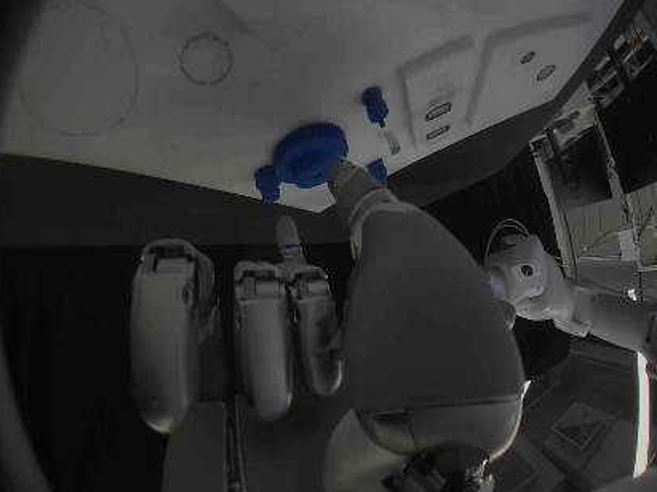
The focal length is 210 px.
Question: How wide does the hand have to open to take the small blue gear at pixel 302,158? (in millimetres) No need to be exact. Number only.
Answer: 58

